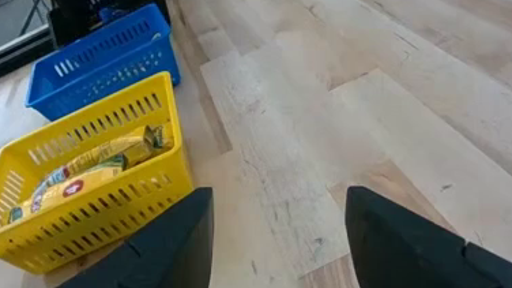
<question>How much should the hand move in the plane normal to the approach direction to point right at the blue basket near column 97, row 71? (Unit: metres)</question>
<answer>Left 0.147 meters; down 0.038 meters.</answer>
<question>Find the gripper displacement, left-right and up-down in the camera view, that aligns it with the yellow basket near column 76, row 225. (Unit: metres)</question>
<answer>Left 0.119 meters; down 0.104 meters.</answer>
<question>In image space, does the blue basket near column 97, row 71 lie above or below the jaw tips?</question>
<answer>Above.</answer>
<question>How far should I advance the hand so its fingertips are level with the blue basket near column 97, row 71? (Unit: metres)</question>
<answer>About 0.307 meters.</answer>
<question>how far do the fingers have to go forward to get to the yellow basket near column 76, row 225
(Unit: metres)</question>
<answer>About 0.150 meters.</answer>
